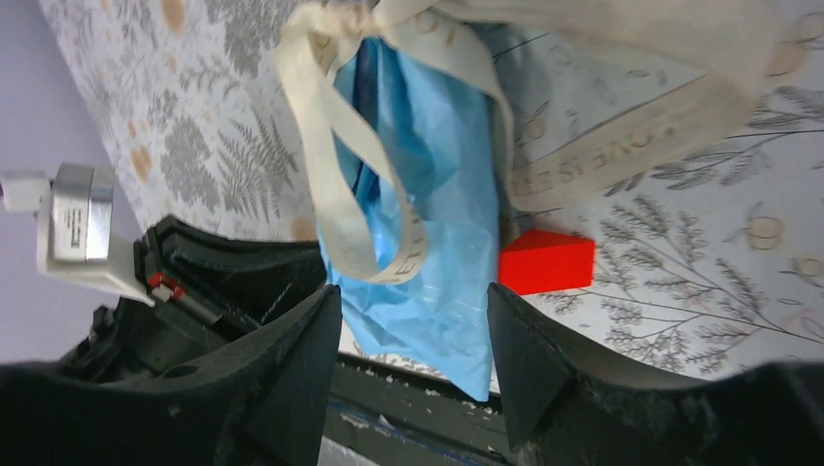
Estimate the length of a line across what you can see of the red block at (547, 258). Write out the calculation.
Physical size ~ 3.0 cm
Endpoints: (547, 231), (547, 291)
Size in the image = 291 - 231 = 60 px
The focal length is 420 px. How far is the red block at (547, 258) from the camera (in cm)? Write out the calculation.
Depth = focal length * physical size / size in the image = 420 * 3.0 / 60 = 21.0 cm
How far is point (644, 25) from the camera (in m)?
0.157
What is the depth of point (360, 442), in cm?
43.6
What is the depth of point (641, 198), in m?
0.181
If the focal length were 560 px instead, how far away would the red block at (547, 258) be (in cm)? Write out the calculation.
Depth = focal length * physical size / size in the image = 560 * 3.0 / 60 = 28.0 cm
